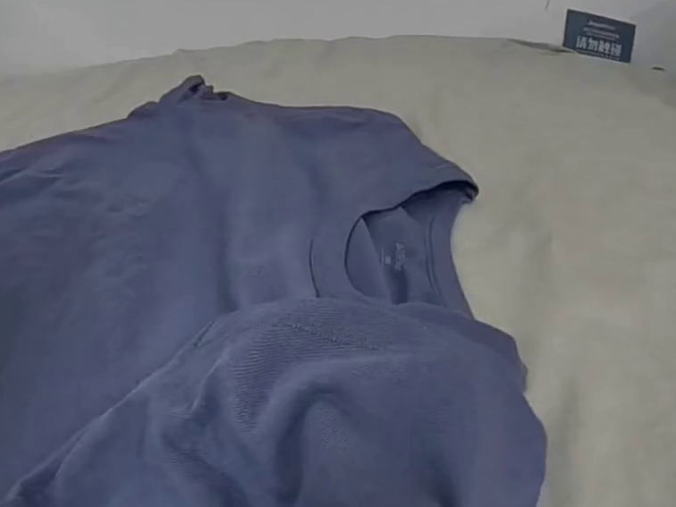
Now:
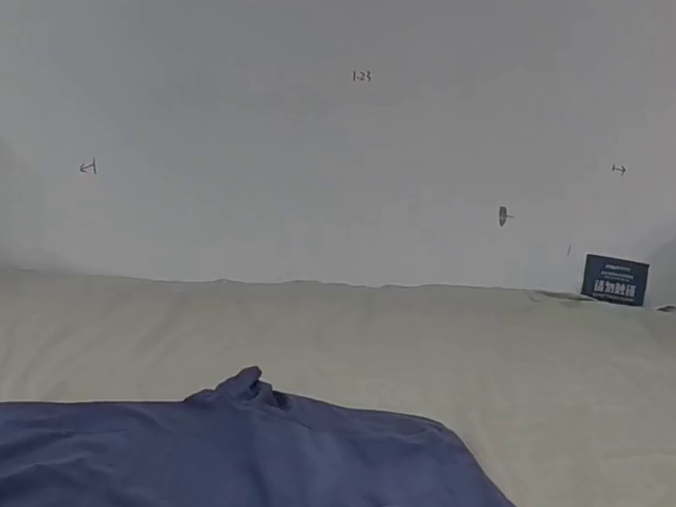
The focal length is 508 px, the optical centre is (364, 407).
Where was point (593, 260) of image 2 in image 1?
[574, 16]
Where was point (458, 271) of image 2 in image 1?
[428, 23]
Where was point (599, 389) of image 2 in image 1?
[563, 106]
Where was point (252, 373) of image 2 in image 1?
[194, 80]
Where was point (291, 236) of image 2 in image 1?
[250, 0]
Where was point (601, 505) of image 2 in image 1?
[549, 181]
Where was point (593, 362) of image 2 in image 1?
[561, 89]
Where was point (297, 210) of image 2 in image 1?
out of view
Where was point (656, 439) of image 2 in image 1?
[619, 145]
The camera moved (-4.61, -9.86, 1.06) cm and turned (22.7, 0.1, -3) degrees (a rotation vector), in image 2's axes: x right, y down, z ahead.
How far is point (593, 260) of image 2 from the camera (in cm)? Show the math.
In image 1: (574, 16)
Lens distortion: too large to triangulate
Estimated depth ≈ 111.4 cm
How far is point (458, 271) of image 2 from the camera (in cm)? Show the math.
In image 1: (428, 23)
Lens distortion: too large to triangulate
Estimated depth ≈ 113.3 cm
